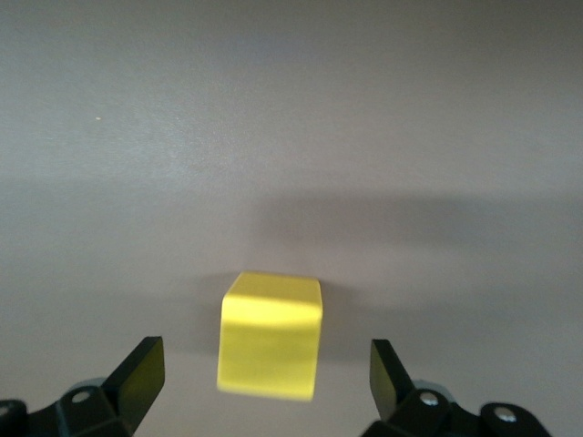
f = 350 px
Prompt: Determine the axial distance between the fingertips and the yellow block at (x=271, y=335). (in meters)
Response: 0.005

